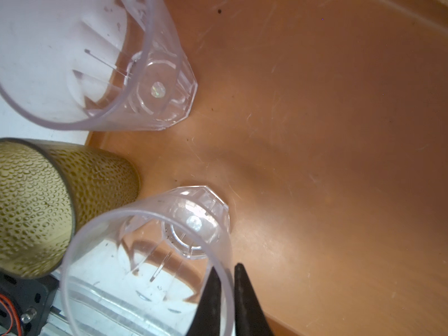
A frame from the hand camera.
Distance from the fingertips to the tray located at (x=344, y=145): 5 in.
